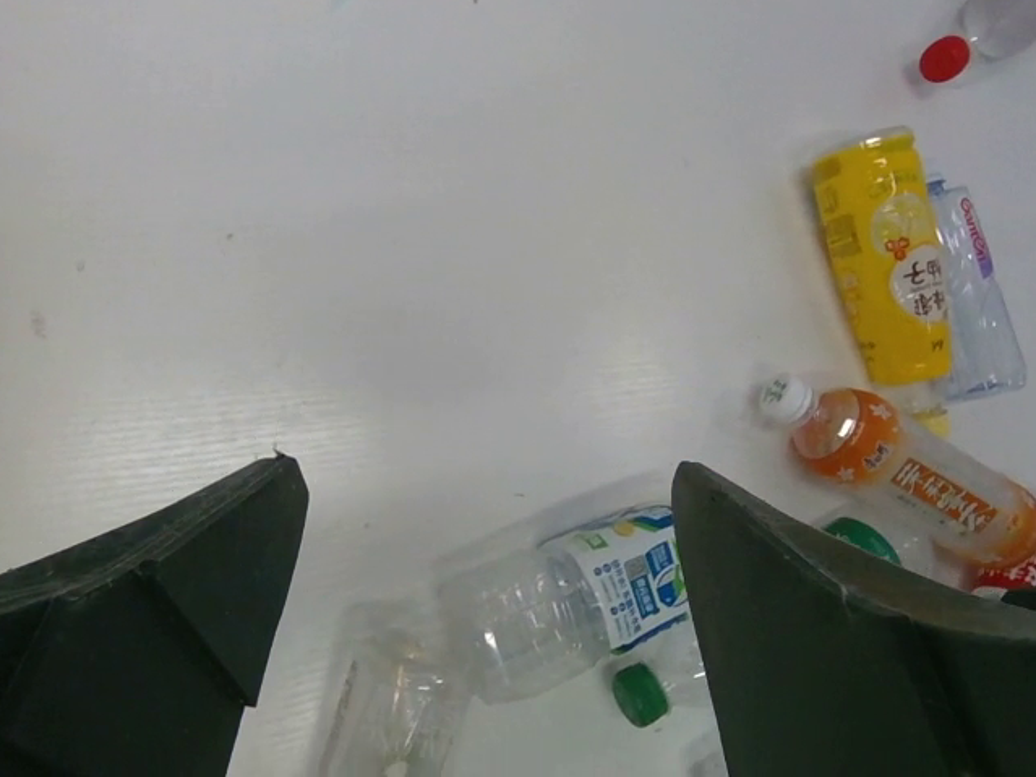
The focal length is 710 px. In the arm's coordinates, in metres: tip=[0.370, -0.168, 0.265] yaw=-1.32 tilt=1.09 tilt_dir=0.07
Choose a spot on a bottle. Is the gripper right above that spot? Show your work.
Bottle: at (863, 445)
Going straight down, the gripper lands at: (353, 500)
Error right in the image ≈ 0.306 m
Error up in the image ≈ 0.037 m
Image right, in the arm's axes = (cos(yaw), sin(yaw)) = (cos(-1.32), sin(-1.32)) = (0.248, -0.969)
Image up, in the arm's axes = (-sin(yaw), cos(yaw)) = (0.969, 0.248)
Move = error right × image right + error up × image up = 0.306 × (0.248, -0.969) + 0.037 × (0.969, 0.248) = (0.112, -0.287) m
Target = tip + move = (0.370, -0.168) + (0.112, -0.287) = (0.482, -0.455) m
Distance to move = √(0.112² + (-0.287)²) = 0.308 m
Lined up (within 0.02 m)? 0.308 ≥ 0.02, so no
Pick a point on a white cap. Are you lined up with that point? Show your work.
White cap: at (787, 394)
Going straight down, the gripper lands at: (353, 500)
Error right in the image ≈ 0.261 m
Error up in the image ≈ 0.068 m
Image right, in the arm's axes = (cos(yaw), sin(yaw)) = (cos(-1.32), sin(-1.32)) = (0.248, -0.969)
Image up, in the arm's axes = (-sin(yaw), cos(yaw)) = (0.969, 0.248)
Move = error right × image right + error up × image up = 0.261 × (0.248, -0.969) + 0.068 × (0.969, 0.248) = (0.131, -0.236) m
Target = tip + move = (0.370, -0.168) + (0.131, -0.236) = (0.501, -0.404) m
Distance to move = √(0.131² + (-0.236)²) = 0.270 m
Lined up (within 0.02 m)? 0.270 ≥ 0.02, so no
